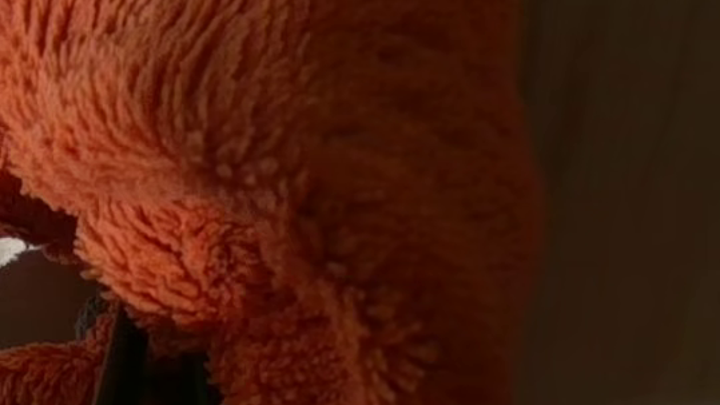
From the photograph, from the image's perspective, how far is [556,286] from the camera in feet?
0.57

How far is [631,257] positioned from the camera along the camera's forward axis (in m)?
0.17

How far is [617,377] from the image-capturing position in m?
0.19

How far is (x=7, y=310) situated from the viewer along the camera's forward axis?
0.14m

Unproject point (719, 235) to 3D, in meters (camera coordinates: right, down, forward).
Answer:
(0.065, 0.007, 0.175)

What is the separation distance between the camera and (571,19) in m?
0.15

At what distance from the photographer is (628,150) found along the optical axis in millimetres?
164

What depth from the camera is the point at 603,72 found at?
0.16m

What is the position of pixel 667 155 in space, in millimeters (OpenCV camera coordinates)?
(52, -8, 165)

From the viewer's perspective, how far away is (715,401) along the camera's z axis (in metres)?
0.20

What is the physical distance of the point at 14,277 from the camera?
142mm
